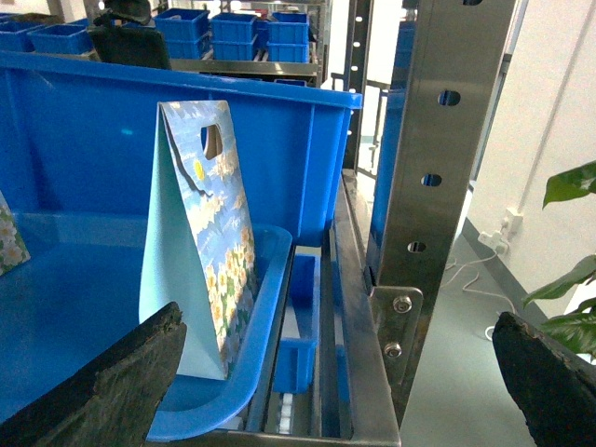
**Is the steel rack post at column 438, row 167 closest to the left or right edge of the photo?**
right

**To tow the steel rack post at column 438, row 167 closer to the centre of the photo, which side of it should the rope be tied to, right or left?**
left

